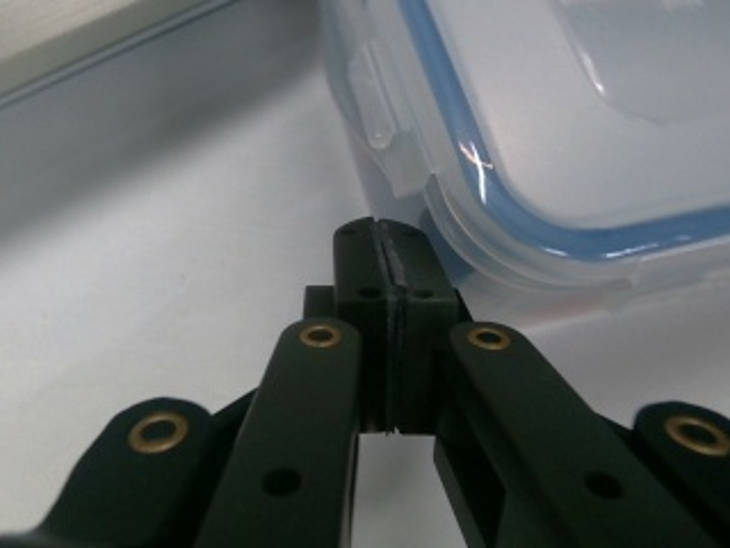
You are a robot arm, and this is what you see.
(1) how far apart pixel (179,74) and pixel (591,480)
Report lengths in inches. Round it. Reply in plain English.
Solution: The real-world distance between pixel (179,74) and pixel (591,480) is approximately 6 inches.
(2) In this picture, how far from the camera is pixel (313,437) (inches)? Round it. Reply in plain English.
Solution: From the look of it, pixel (313,437) is 2 inches from the camera.
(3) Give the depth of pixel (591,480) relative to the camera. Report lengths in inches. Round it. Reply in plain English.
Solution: From the lens, pixel (591,480) is about 2 inches away.
